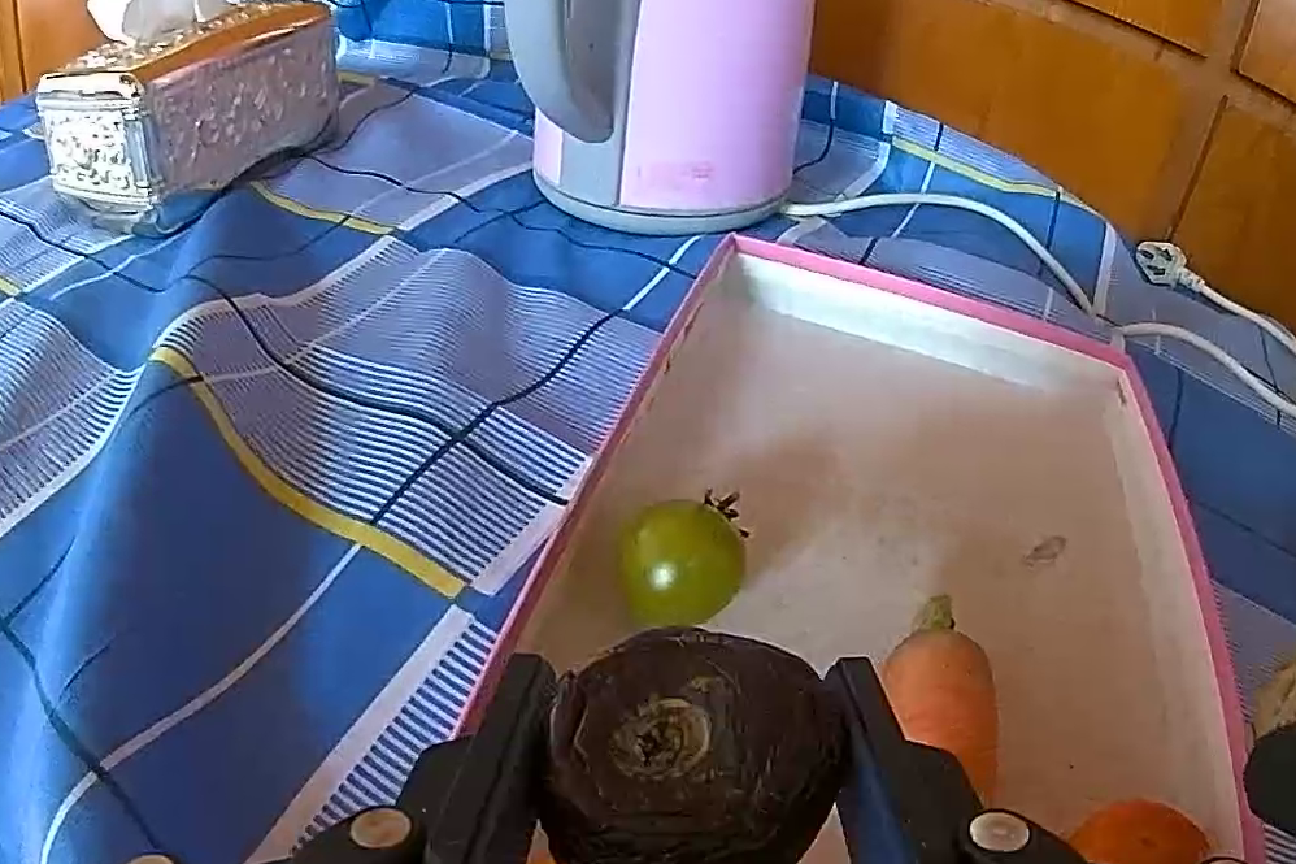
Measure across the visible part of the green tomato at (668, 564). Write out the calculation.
Real size ≈ 3.2 cm
Opposite edges: (620, 573), (745, 552)
Size in the image = √((745 − 620)² + (573 − 552)²) = 127 px
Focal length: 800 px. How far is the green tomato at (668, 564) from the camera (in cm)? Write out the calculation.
Distance = focal length × real size ÷ size in the image = 800 × 3.2 ÷ 127 = 20.2 cm
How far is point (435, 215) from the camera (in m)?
0.376
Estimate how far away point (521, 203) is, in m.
0.397
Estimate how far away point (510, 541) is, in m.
0.219
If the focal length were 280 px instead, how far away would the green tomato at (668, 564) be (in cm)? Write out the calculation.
Distance = focal length × real size ÷ size in the image = 280 × 3.2 ÷ 127 = 7.1 cm
